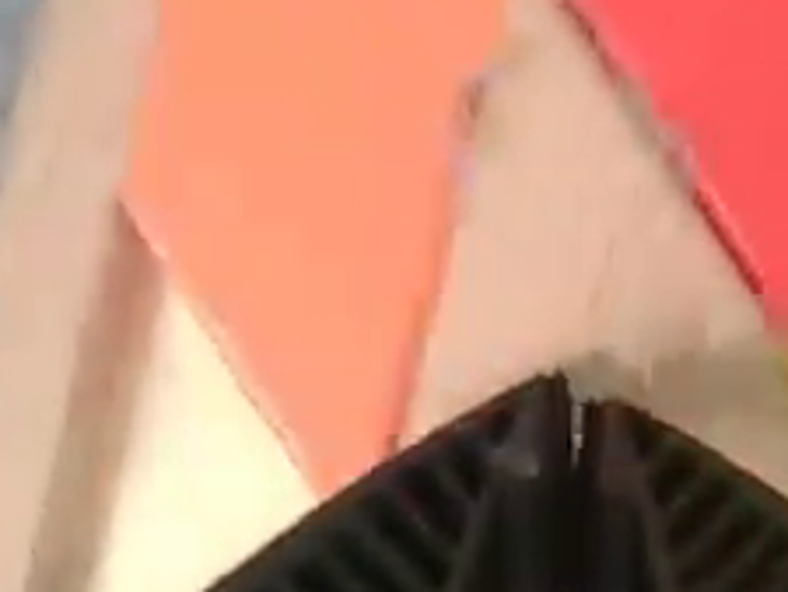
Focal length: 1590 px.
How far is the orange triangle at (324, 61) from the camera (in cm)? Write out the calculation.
Real size: about 2.6 cm
Edge pixels: (160, 21), (463, 96)
Apparent size = sqrt((463 - 160)^2 + (96 - 21)^2) = 312 px
Depth = focal length * real size / apparent size = 1590 * 2.6 / 312 = 13.2 cm
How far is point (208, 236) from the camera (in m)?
0.132
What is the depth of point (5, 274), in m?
0.133
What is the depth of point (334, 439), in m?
0.131
